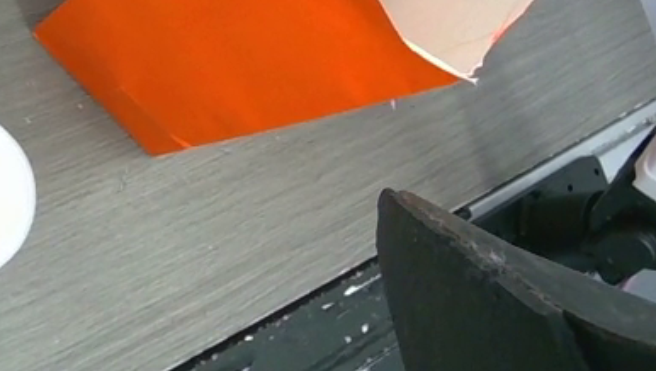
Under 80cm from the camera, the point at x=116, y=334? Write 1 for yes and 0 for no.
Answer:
1
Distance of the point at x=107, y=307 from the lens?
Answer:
About 43.6cm
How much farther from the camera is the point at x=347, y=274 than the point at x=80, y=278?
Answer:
About 12.3cm
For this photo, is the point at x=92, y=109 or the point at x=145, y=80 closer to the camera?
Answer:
The point at x=145, y=80
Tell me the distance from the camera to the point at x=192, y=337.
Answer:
About 46.9cm
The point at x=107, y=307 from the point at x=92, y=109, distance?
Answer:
About 12.1cm
